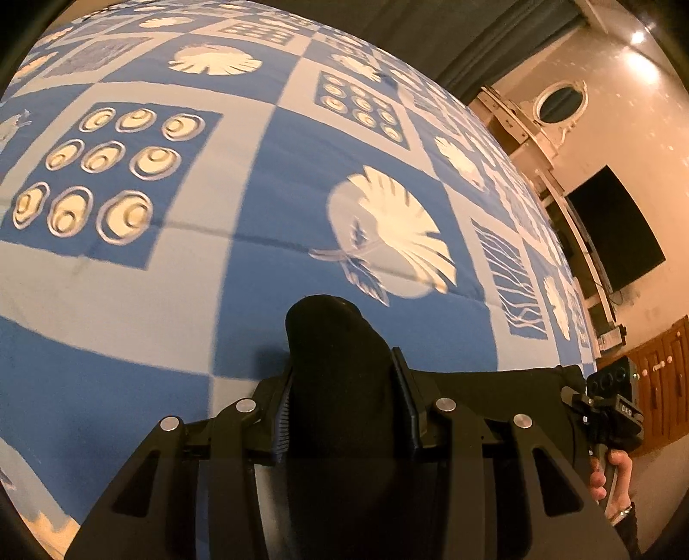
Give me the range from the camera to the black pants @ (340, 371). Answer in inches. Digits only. 3.9
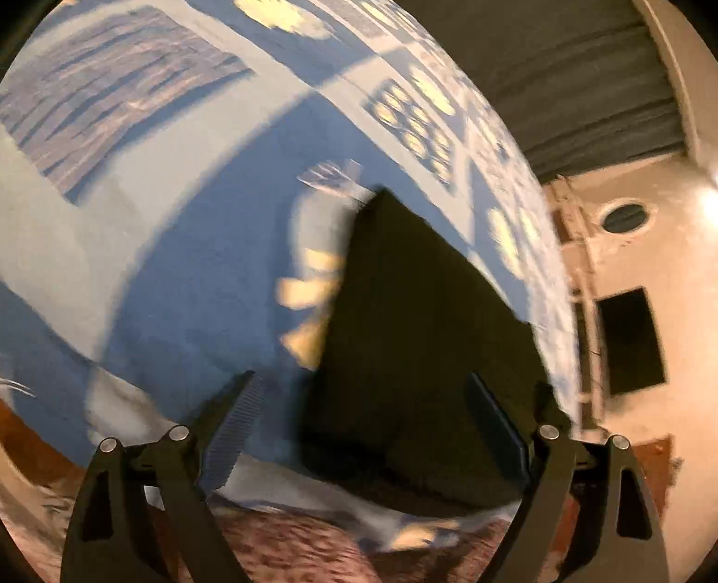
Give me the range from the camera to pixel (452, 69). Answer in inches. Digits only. 32.2
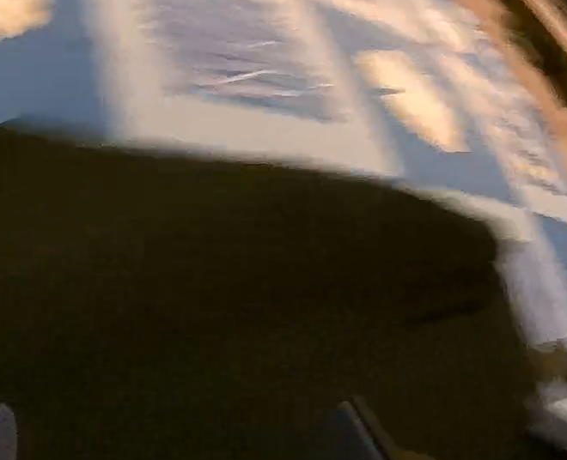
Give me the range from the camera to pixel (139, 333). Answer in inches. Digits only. 7.8
